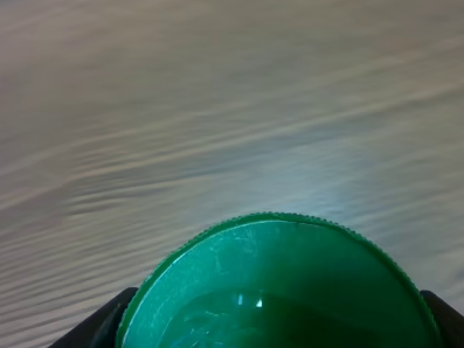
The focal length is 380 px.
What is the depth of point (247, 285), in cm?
7.6
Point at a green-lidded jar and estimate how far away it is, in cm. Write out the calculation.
Position in the image: (279, 303)
Edge pixels: (134, 297), (420, 297)
Span in pixels = 420 − 134 = 286 px
True span ≈ 5.7 cm
Depth = focal length × true span ÷ span in pixels = 380 × 5.7 ÷ 286 = 7.6 cm
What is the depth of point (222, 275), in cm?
7.7
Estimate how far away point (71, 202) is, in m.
0.21
